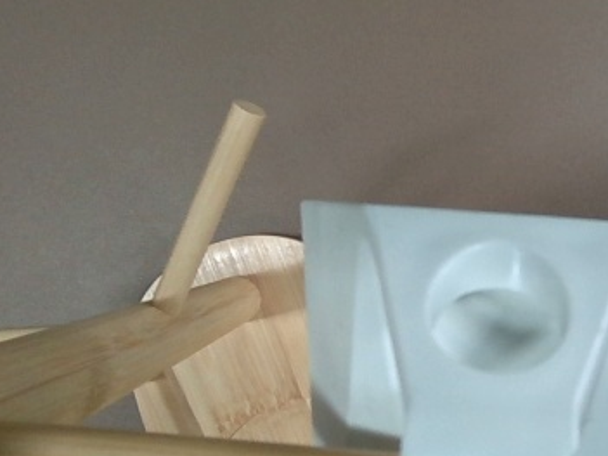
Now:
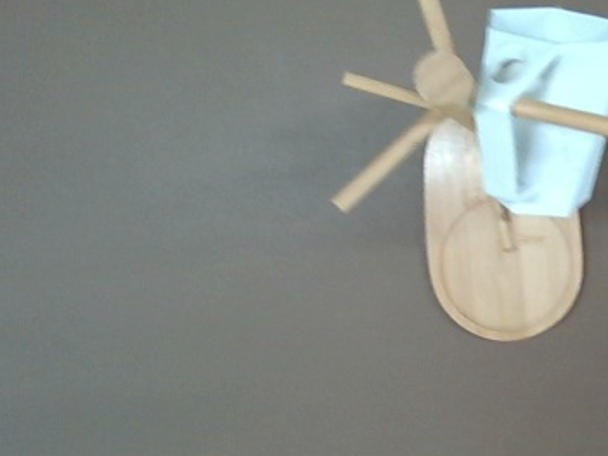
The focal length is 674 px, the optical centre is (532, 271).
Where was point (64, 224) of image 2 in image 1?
out of view
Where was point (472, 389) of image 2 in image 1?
out of view
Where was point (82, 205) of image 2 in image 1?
out of view
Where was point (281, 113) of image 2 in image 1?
out of view
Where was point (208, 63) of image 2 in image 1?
out of view
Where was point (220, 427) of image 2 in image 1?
out of view
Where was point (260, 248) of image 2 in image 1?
out of view
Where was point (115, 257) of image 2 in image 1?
out of view
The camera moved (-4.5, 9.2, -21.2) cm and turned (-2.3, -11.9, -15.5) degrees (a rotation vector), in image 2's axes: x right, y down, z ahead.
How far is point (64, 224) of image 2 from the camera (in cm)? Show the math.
In image 1: out of view, so can't triangulate
Depth ≈ 62.4 cm
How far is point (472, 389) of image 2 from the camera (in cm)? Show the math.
In image 1: out of view, so can't triangulate
Depth ≈ 62.9 cm
